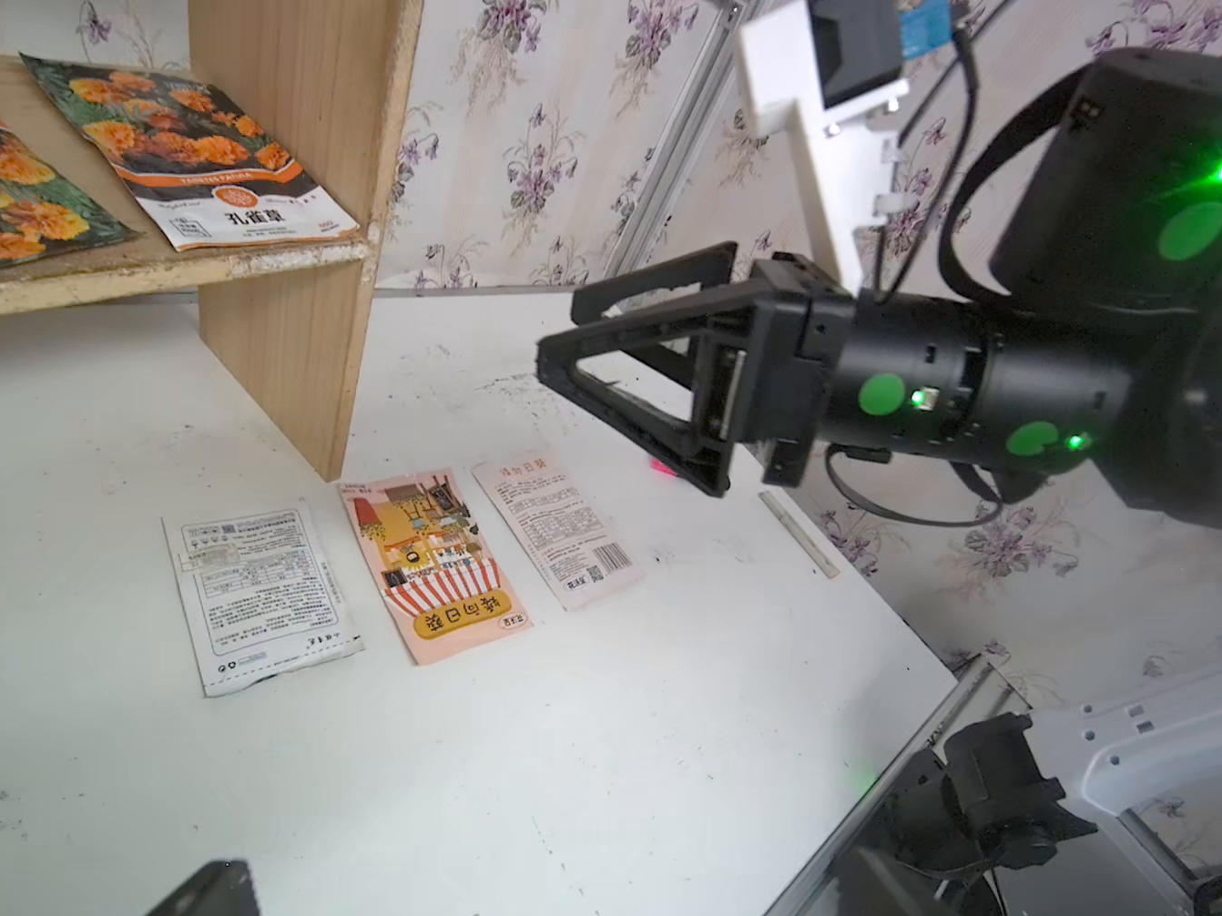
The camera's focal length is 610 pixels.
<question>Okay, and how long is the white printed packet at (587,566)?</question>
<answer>16.7 centimeters</answer>
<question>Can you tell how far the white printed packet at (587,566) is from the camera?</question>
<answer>59.5 centimeters</answer>
